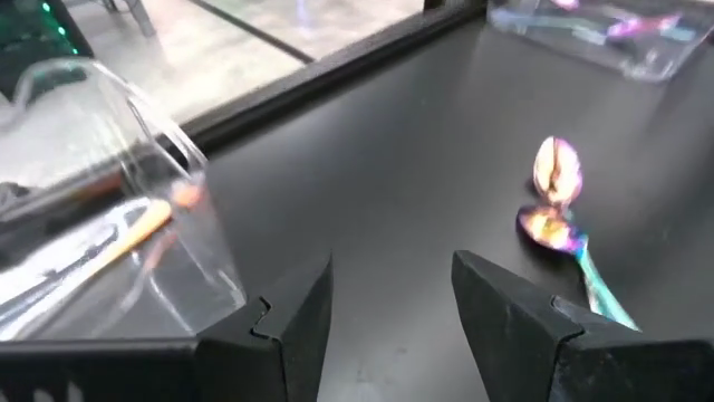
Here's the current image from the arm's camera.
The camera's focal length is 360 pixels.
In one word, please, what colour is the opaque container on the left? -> Transparent
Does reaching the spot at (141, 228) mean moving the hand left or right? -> left
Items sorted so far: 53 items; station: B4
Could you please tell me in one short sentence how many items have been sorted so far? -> So far, 53 items have been sorted.
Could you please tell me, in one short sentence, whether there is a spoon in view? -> Yes, there is a spoon in view.
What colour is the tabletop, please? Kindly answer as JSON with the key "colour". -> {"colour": "black"}
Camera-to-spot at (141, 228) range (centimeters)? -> 25.1
